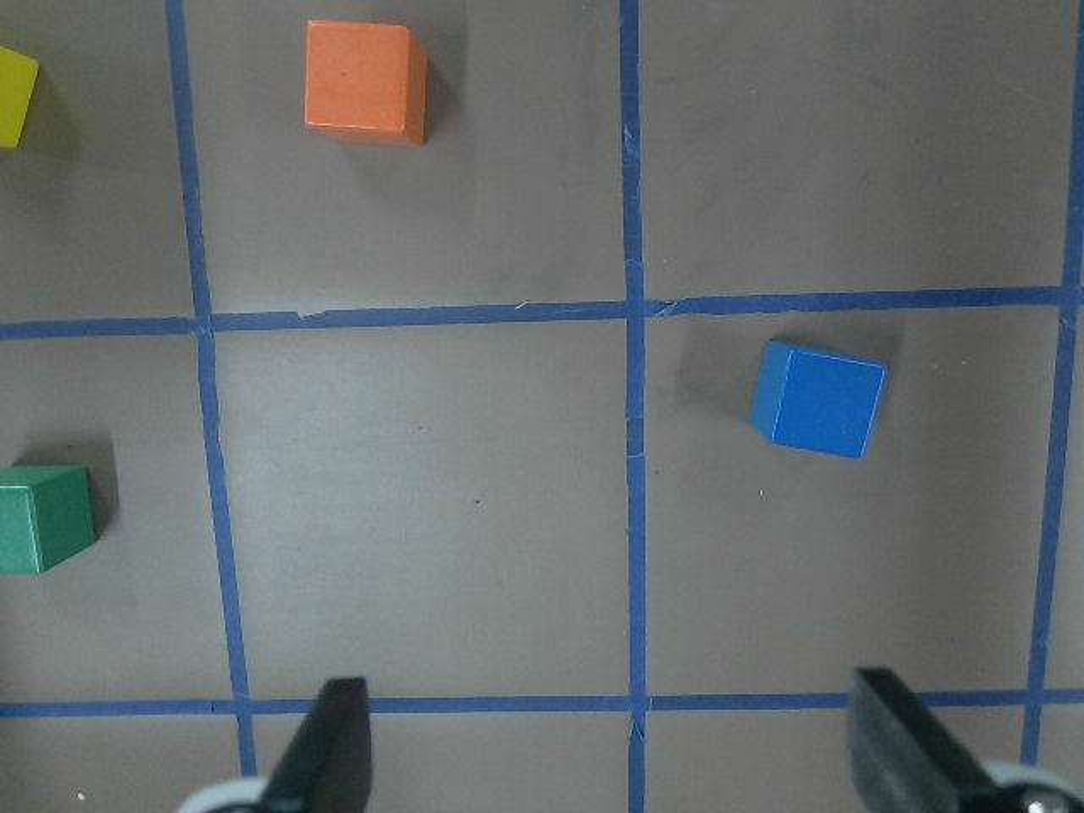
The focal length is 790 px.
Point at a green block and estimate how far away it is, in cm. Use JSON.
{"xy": [46, 524], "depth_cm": 42.9}
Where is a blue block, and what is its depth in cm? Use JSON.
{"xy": [818, 397], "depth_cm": 39.4}
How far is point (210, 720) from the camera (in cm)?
49.3
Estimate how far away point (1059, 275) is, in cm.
42.7
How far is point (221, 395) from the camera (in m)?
0.456
